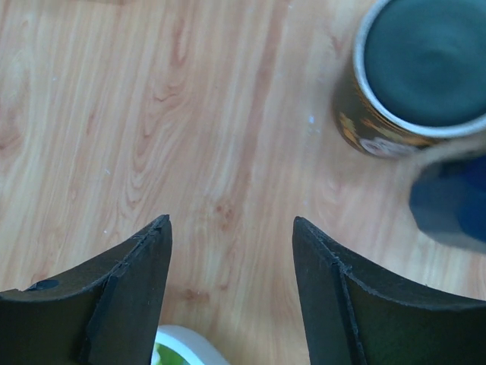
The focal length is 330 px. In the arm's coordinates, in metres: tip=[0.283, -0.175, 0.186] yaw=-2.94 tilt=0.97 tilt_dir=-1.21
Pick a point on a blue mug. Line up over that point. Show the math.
Blue mug: pixel (480, 197)
Spot straight below the gripper: (272, 215)
Offset right in the image ≈ 0.139 m
Offset up in the image ≈ 0.015 m
Image right, in the arm's axes = (cos(yaw), sin(yaw)) = (cos(-2.94), sin(-2.94)) = (-0.980, -0.200)
Image up, in the arm's axes = (-sin(yaw), cos(yaw)) = (0.200, -0.980)
Move = offset right * image right + offset up * image up = 0.139 * (-0.980, -0.200) + 0.015 * (0.200, -0.980) = (-0.133, -0.043) m
New position = tip + move = (0.283, -0.175) + (-0.133, -0.043) = (0.150, -0.218) m
Length of the move = sqrt((-0.133)^2 + (-0.043)^2) = 0.140 m
Lined up before the move (within 0.02 m)? 0.140 >= 0.02, so no
